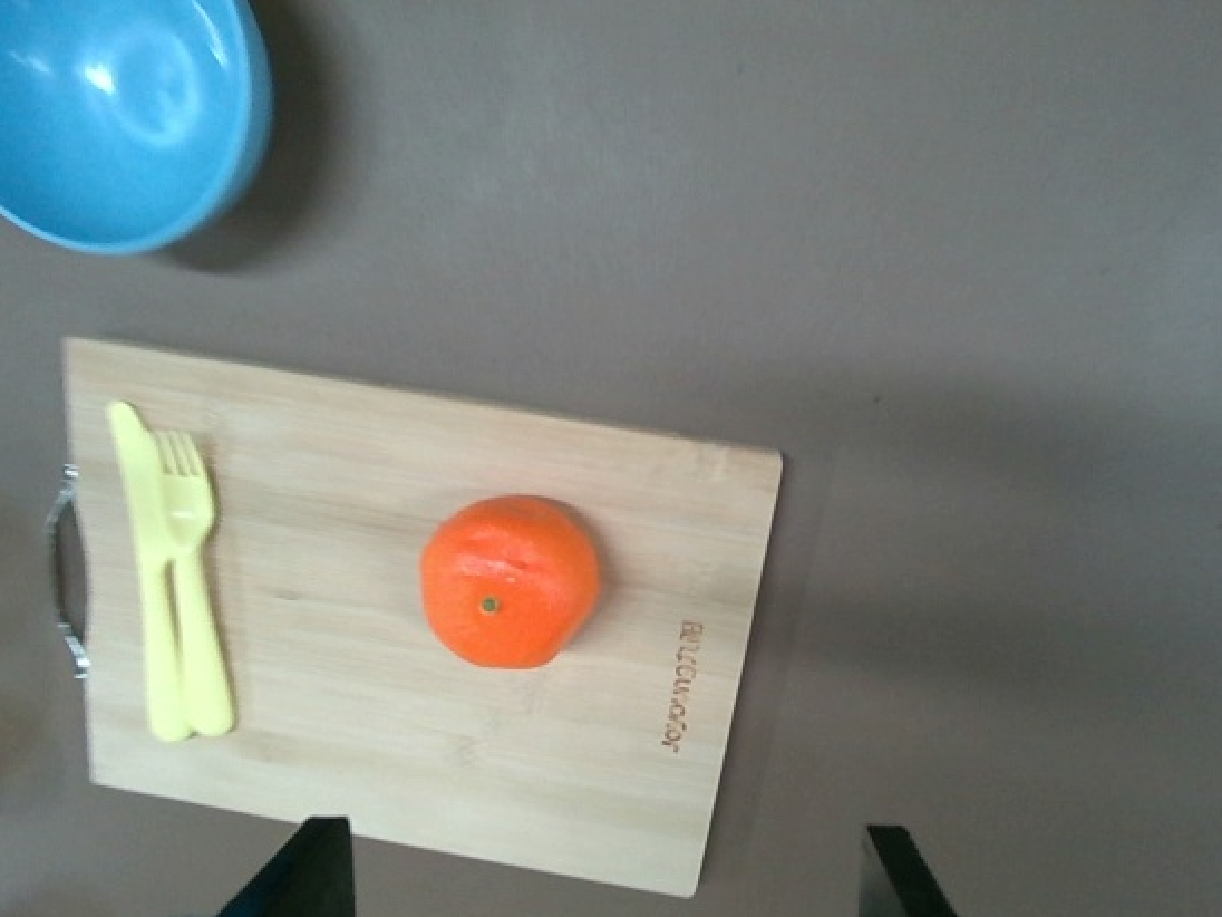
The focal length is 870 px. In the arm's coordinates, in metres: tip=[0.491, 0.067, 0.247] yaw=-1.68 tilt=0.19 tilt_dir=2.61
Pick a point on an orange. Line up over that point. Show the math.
Orange: at (509, 570)
Where the gripper would land: (681, 543)
Gap right in the image ≈ -0.067 m
Gap up in the image ≈ 0.003 m
Image right, in the arm's axes = (cos(yaw), sin(yaw)) = (cos(-1.68), sin(-1.68)) = (-0.109, -0.994)
Image up, in the arm's axes = (-sin(yaw), cos(yaw)) = (0.994, -0.109)
Move = gap right × image right + gap up × image up = -0.067 × (-0.109, -0.994) + 0.003 × (0.994, -0.109) = (0.010, 0.066) m
New position = tip + move = (0.491, 0.067) + (0.010, 0.066) = (0.501, 0.133) m
Length of the move = √(0.010² + 0.066²) = 0.067 m
Lined up before moving (within 0.02 m)? 0.067 ≥ 0.02, so no
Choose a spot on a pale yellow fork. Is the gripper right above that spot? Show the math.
Pale yellow fork: at (188, 496)
Where the gripper would land: (681, 543)
Gap right in the image ≈ -0.231 m
Gap up in the image ≈ 0.023 m
Image right, in the arm's axes = (cos(yaw), sin(yaw)) = (cos(-1.68), sin(-1.68)) = (-0.109, -0.994)
Image up, in the arm's axes = (-sin(yaw), cos(yaw)) = (0.994, -0.109)
Move = gap right × image right + gap up × image up = -0.231 × (-0.109, -0.994) + 0.023 × (0.994, -0.109) = (0.048, 0.227) m
New position = tip + move = (0.491, 0.067) + (0.048, 0.227) = (0.539, 0.294) m
Length of the move = √(0.048² + 0.227²) = 0.232 m
Lined up (within 0.02 m)? 0.232 ≥ 0.02, so no
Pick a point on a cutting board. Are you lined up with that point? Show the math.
Cutting board: at (574, 768)
Where the gripper would land: (681, 543)
Gap right in the image ≈ -0.056 m
Gap up in the image ≈ -0.120 m
Image right, in the arm's axes = (cos(yaw), sin(yaw)) = (cos(-1.68), sin(-1.68)) = (-0.109, -0.994)
Image up, in the arm's axes = (-sin(yaw), cos(yaw)) = (0.994, -0.109)
Move = gap right × image right + gap up × image up = -0.056 × (-0.109, -0.994) + (-0.120) × (0.994, -0.109) = (-0.113, 0.069) m
New position = tip + move = (0.491, 0.067) + (-0.113, 0.069) = (0.378, 0.136) m
Length of the move = √((-0.113)² + 0.069²) = 0.132 m
Lined up (within 0.02 m)? 0.132 ≥ 0.02, so no
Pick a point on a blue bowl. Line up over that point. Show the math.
Blue bowl: at (108, 121)
Where the gripper would land: (681, 543)
Gap right in the image ≈ -0.236 m
Gap up in the image ≈ 0.183 m
Image right, in the arm's axes = (cos(yaw), sin(yaw)) = (cos(-1.68), sin(-1.68)) = (-0.109, -0.994)
Image up, in the arm's axes = (-sin(yaw), cos(yaw)) = (0.994, -0.109)
Move = gap right × image right + gap up × image up = -0.236 × (-0.109, -0.994) + 0.183 × (0.994, -0.109) = (0.208, 0.215) m
New position = tip + move = (0.491, 0.067) + (0.208, 0.215) = (0.699, 0.282) m
Length of the move = √(0.208² + 0.215²) = 0.299 m
Lined up before moving (within 0.02 m)? 0.299 ≥ 0.02, so no
